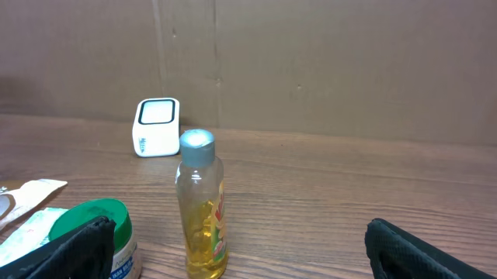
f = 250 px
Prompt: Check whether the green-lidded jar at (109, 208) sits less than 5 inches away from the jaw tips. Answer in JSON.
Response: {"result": false}

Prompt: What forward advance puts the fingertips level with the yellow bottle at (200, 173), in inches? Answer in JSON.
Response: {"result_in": 4.7}

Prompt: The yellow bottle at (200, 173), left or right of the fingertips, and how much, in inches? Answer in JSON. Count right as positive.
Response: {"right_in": -1.6}

